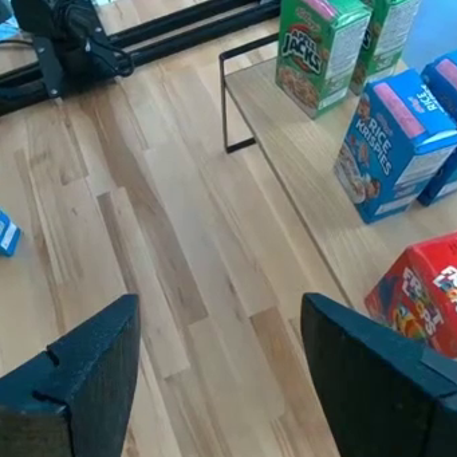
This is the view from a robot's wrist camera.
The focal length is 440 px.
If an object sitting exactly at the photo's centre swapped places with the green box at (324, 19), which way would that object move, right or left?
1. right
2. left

1.

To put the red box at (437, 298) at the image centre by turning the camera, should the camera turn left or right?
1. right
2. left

1.

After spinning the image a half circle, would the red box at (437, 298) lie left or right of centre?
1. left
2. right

1.

